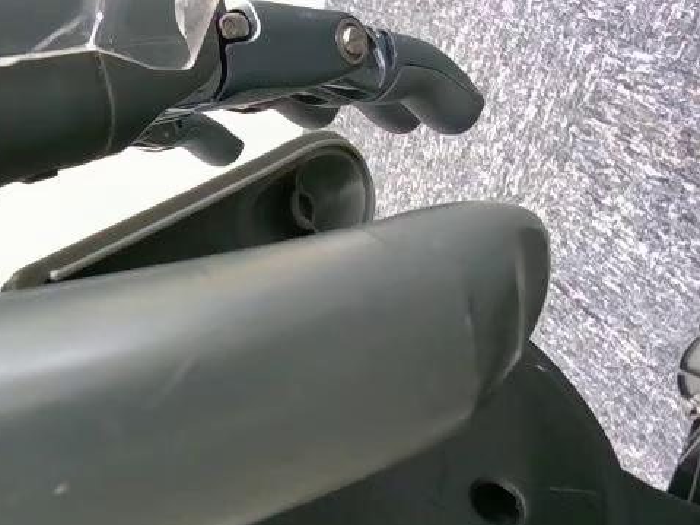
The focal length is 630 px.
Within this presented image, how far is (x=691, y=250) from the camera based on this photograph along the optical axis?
524 mm

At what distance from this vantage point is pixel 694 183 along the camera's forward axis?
513 millimetres

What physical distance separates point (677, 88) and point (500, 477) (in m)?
0.501

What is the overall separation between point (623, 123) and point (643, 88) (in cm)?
3.3

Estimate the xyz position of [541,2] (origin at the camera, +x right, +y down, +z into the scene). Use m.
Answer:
(0.176, -0.241, 0.605)

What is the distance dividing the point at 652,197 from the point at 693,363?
0.458 ft

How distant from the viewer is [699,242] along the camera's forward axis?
51.8cm

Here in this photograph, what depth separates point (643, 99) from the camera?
537 mm

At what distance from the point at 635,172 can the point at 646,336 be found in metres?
0.144

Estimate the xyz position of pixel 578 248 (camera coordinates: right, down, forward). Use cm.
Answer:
(21.6, -1.3, 62.1)

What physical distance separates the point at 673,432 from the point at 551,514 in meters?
0.545

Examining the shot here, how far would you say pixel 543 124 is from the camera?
0.631m

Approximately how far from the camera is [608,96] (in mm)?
564

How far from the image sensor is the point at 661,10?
51.2 centimetres

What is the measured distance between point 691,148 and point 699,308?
12.8cm

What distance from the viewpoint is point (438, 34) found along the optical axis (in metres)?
0.734

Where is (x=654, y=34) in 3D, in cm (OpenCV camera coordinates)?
(23.8, -18.0, 52.0)

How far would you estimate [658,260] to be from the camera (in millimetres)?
552
